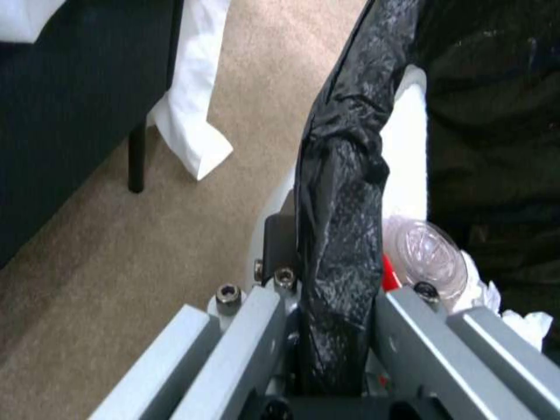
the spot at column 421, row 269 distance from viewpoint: 6.7 in
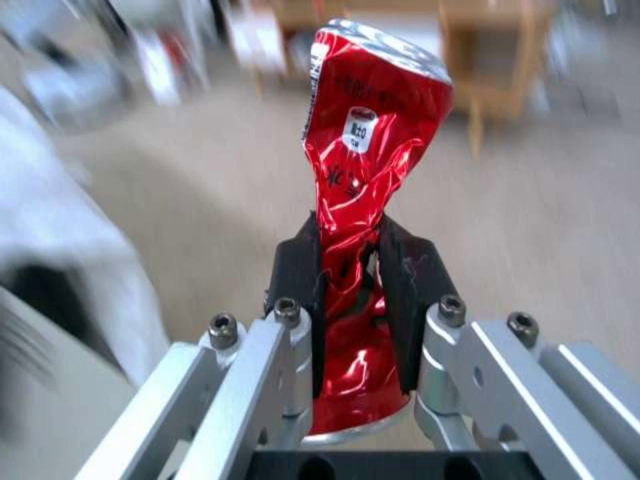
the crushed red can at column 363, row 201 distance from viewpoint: 4.7 in
